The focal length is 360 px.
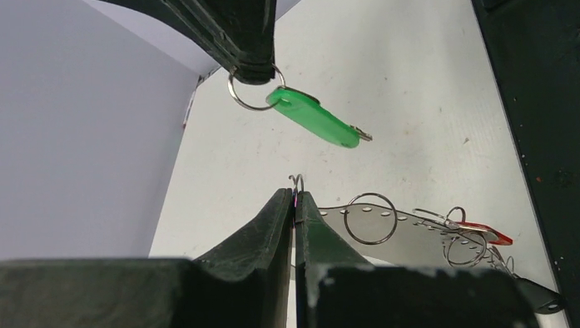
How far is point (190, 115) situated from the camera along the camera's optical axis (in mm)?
938

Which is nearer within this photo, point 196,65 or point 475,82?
point 475,82

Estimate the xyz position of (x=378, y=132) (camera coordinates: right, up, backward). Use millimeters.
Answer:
(104, 37, -419)

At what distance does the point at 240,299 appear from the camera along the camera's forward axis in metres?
0.05

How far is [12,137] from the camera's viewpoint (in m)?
0.69

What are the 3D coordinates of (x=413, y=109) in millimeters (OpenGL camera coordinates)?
(138, 61, -395)

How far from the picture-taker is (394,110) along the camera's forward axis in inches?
16.31

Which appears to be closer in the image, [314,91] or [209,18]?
[209,18]

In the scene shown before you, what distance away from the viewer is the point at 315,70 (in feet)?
1.90

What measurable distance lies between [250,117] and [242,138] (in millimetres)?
44

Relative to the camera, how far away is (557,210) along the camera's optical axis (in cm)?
25.3

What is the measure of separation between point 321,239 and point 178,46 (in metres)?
1.00

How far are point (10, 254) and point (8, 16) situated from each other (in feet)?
1.57

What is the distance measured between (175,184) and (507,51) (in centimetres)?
68.2

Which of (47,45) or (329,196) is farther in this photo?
(47,45)

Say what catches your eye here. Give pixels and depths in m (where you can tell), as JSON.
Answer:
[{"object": "keyring", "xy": [393, 220]}, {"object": "green-tagged key", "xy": [312, 119], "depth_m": 0.153}]

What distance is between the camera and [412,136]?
0.38 meters

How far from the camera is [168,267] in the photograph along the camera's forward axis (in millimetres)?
35
